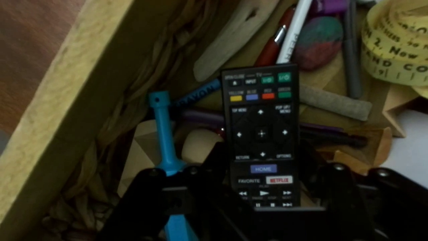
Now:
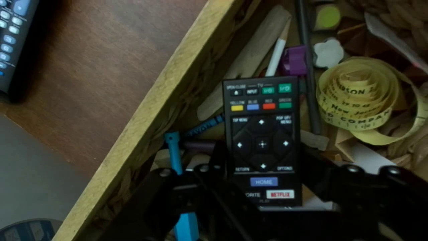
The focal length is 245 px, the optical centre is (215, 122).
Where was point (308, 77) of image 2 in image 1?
[346, 17]
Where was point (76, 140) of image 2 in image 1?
hidden
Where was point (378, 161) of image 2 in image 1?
out of view
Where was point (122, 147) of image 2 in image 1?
[59, 85]
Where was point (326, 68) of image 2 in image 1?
[374, 3]
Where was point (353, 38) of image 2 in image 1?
out of view
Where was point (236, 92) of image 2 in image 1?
moved
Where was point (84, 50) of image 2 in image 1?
out of view
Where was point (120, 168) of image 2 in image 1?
[59, 127]
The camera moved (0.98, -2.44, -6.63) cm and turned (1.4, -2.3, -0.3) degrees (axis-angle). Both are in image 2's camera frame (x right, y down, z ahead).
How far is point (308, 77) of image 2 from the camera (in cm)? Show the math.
In image 1: (346, 17)
Lens distortion: small
Corrected for the turn = (346, 17) rotated by (-1.4, 2.3, 0.3) degrees = (358, 22)
Shift in y = 22 - 77 = -55 px
Pixels from centre = 22 - 122 = -100 px
Depth = (focal length * move down - pixels from centre * move ahead) / shift = (245 * (-2.44) - (-100) * (-6.63)) / (-55) = (-597.8 - 663) / (-55) = -1260.8 / (-55) = 22.9 cm
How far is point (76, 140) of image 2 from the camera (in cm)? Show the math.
In image 1: hidden, so can't triangulate
Estimated depth ≈ 27.4 cm
